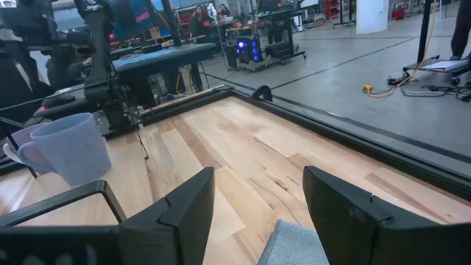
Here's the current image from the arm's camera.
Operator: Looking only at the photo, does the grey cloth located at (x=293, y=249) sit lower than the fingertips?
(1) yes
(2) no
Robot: 1
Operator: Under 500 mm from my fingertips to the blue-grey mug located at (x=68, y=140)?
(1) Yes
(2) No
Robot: 1
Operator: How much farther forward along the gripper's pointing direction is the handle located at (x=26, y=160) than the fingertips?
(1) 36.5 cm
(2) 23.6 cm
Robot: 2
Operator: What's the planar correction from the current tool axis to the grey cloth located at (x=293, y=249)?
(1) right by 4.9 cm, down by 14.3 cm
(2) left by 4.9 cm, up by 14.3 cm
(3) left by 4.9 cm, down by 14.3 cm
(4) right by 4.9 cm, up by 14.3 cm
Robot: 1
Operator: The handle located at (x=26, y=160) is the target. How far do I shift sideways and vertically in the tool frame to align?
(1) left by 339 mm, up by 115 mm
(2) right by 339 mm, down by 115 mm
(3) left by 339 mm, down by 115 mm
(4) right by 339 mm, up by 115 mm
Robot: 3
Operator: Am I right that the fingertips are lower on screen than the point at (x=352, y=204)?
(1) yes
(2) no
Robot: 2
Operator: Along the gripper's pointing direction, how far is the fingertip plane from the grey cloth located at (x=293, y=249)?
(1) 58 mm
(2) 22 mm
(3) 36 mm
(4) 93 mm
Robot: 4
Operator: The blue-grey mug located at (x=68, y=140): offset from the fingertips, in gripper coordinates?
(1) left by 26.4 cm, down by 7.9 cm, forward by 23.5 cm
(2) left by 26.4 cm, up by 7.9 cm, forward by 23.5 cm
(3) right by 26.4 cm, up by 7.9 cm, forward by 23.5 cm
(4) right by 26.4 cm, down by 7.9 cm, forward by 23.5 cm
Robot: 1
